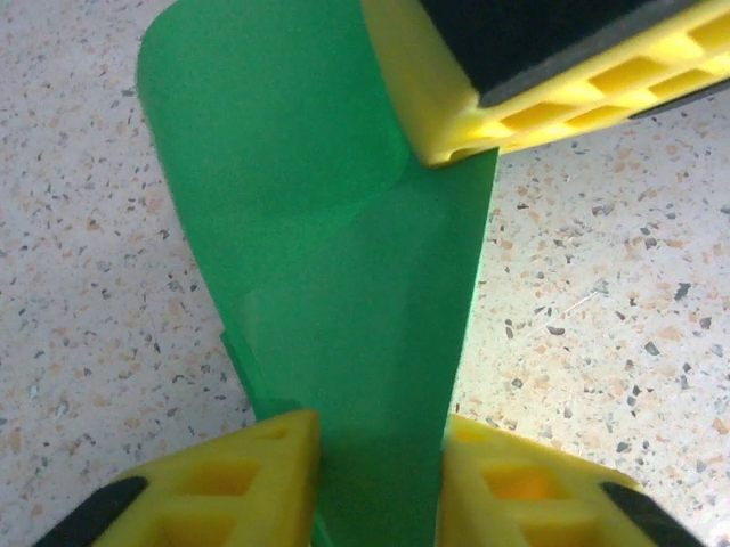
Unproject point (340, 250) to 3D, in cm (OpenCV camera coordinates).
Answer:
(-0.6, -0.6, 11.5)

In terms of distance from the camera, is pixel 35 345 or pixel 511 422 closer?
pixel 511 422

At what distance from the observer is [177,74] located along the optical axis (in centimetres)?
14.5

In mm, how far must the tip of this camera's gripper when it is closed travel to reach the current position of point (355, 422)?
6

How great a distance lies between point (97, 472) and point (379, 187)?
10.4 centimetres

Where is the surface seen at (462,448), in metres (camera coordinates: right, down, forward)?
(0.016, 0.029, 0.074)

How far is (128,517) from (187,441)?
0.060 m

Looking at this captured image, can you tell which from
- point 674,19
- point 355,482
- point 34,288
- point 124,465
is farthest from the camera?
point 34,288

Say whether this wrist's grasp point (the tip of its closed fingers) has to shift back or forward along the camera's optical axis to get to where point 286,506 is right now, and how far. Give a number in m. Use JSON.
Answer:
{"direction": "back", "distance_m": 0.028}

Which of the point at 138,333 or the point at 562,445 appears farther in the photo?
the point at 138,333

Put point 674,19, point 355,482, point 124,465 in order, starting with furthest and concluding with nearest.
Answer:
point 124,465
point 355,482
point 674,19

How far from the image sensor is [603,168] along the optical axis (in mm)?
127

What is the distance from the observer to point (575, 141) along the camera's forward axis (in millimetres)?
131

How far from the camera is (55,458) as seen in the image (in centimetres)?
11.6

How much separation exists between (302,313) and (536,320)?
0.060 meters

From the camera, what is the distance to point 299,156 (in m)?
0.127

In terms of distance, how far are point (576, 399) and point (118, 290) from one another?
0.426 ft

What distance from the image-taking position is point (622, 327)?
0.112 metres

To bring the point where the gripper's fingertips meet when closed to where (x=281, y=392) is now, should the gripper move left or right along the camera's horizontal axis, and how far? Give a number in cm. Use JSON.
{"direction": "left", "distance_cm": 2.2}

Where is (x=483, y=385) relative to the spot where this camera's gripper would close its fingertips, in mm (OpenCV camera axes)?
(28, -6, 18)

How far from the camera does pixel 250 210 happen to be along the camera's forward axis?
12.6 cm

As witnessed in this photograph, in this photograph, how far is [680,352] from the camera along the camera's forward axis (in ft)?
0.355

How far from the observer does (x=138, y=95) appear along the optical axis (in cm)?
15.7

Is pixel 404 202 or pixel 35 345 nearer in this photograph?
pixel 404 202

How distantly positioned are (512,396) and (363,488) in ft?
0.141

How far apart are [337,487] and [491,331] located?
0.176 ft

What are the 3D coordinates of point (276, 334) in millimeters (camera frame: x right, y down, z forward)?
(-23, 16, 114)
